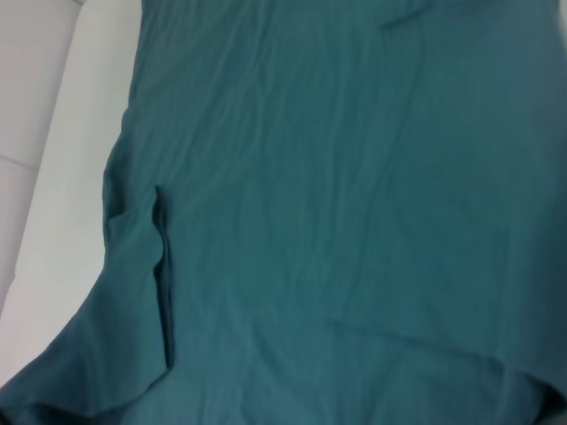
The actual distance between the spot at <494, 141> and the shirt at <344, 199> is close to 94 mm.
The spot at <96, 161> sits 744 mm from the camera.
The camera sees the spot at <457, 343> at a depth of 238 mm.
